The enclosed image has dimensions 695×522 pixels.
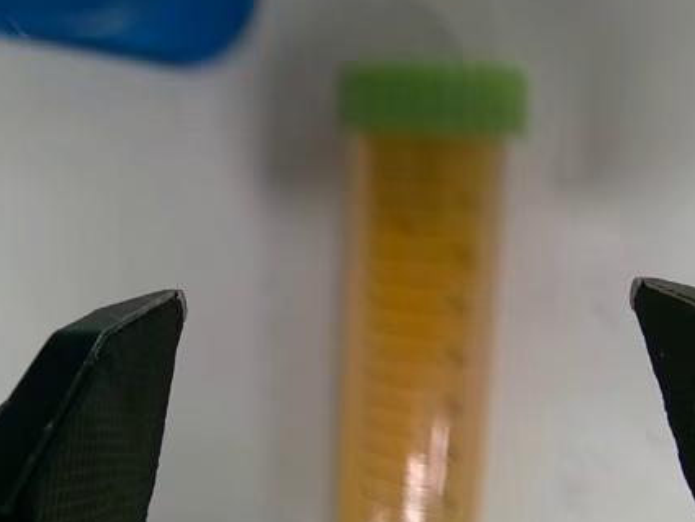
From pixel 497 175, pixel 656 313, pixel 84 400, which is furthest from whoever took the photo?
pixel 497 175

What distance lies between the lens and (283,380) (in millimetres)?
151

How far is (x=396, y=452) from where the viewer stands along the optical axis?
137mm

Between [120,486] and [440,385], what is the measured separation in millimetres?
71

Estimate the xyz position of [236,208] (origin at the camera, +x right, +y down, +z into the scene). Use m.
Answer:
(-0.025, -0.012, 0.146)

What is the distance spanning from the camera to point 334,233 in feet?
0.470

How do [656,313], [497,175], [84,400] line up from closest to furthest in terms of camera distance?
1. [84,400]
2. [656,313]
3. [497,175]

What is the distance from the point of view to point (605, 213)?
131mm

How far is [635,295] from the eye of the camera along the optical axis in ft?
0.328

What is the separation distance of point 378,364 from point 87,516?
0.259 feet

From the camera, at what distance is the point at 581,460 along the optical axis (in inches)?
5.47

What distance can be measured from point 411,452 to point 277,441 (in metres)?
0.035

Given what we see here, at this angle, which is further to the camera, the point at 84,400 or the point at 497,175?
the point at 497,175

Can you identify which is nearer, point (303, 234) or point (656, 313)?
point (656, 313)

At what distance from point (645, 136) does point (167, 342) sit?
0.099 meters

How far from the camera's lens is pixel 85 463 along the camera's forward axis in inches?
2.63

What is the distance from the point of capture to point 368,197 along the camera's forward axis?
13.3 cm

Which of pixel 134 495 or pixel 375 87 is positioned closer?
pixel 134 495

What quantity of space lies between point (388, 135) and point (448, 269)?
28 millimetres

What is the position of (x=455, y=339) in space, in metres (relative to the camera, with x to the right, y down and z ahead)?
(0.021, 0.015, 0.127)

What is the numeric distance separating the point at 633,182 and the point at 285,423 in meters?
0.093

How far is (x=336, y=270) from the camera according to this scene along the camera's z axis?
0.145 meters

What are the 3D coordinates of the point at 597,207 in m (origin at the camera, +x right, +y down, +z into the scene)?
(0.051, -0.011, 0.131)
